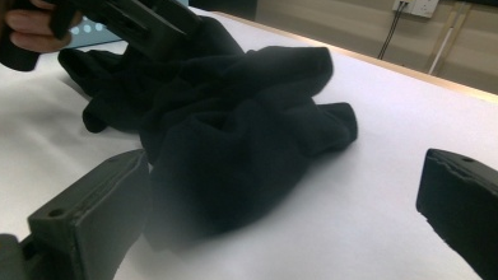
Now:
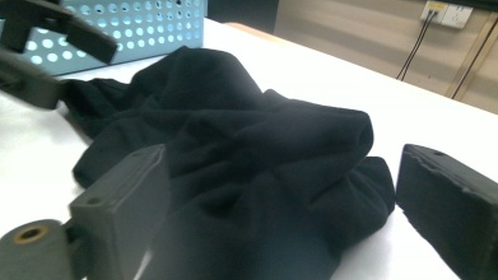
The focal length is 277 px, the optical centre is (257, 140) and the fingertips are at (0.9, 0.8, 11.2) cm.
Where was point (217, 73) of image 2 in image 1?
[203, 35]
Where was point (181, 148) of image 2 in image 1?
[176, 89]
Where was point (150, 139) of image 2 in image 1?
[148, 87]
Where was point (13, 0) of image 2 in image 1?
out of view
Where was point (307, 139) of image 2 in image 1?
[278, 70]
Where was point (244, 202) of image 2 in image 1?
[231, 118]
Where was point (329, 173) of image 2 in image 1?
[297, 92]
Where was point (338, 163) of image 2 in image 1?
[304, 85]
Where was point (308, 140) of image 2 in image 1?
[279, 71]
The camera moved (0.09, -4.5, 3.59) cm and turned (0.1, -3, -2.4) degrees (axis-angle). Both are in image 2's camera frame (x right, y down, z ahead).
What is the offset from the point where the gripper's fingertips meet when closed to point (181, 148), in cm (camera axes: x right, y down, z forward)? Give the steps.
In image 1: (176, 89)
Lens distortion: small
Corrected for the turn = (176, 89) rotated by (-0.1, 3, 2.4) degrees = (194, 87)
Shift in y = 87 - 148 = -61 px
Pixels from centre = 87 - 140 = -53 px
Depth = (focal length * move down - pixels from centre * move ahead) / shift = (277 * (-4.5) - (-53) * 3.59) / (-61) = (-1246.5 - (-190.27)) / (-61) = -1056.23 / (-61) = 17.3 cm
Right of the camera = (x - centre x) * depth / focal length = (181 - 257) * 17.3 / 277 = -4.7 cm
Down from the camera = (y - centre y) * depth / focal length = (148 - 140) * 17.3 / 277 = 0.5 cm
From the fingertips = (right, down, depth) - fingertips = (-4.7, 0.5, 17.3) - (0.9, 0.8, 11.2) = (-5.6, -0.3, 6.1) cm
Is that point where the fingertips would close? no
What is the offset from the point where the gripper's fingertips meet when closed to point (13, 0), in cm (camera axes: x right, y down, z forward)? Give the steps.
In image 1: out of view, so can't triangulate
Depth by eye: about 19.4 cm
Right of the camera = (x - centre x) * depth / focal length = (13 - 257) * 19.4 / 277 = -17.1 cm
Down from the camera = (y - centre y) * depth / focal length = (0 - 140) * 19.4 / 277 = -9.8 cm
From the fingertips = (right, down, depth) - fingertips = (-17.1, -9.8, 19.4) - (0.9, 0.8, 11.2) = (-18.0, -10.6, 8.2) cm
Is that point where the fingertips would close? no
